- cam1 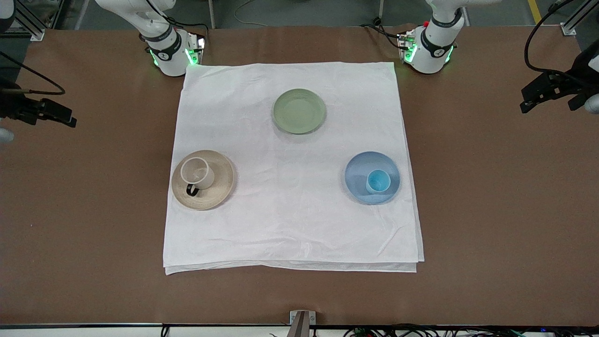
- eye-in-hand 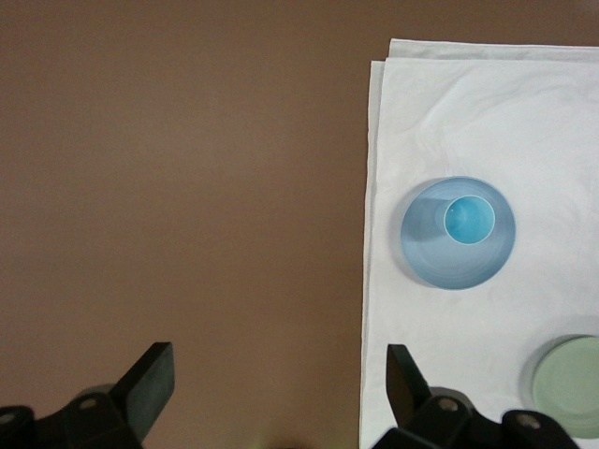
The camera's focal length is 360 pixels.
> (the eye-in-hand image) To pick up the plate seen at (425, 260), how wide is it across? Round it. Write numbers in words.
twenty centimetres
